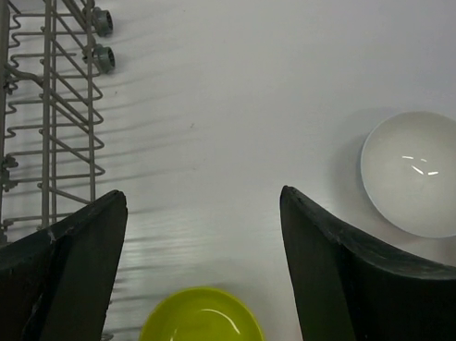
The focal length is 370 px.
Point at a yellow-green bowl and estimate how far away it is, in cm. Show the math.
Location: (203, 329)
Edge pixels: (142, 328), (260, 328)
Size in pixels = 260 - 142 = 118 px
Real size: about 10.3 cm
Depth = focal length * real size / size in pixels = 370 * 10.3 / 118 = 32.3 cm
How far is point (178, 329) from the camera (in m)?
0.35
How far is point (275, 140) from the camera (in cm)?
40.5
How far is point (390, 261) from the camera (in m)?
0.08
